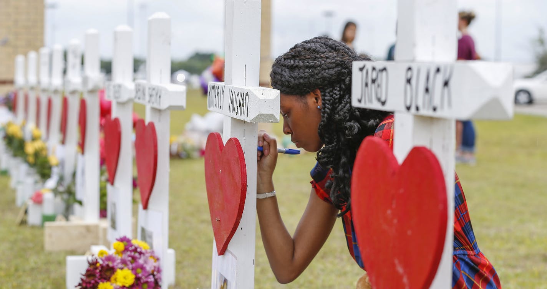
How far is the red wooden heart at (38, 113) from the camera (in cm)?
728.1
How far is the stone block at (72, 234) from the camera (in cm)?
430.5
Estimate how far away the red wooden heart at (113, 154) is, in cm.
339.1
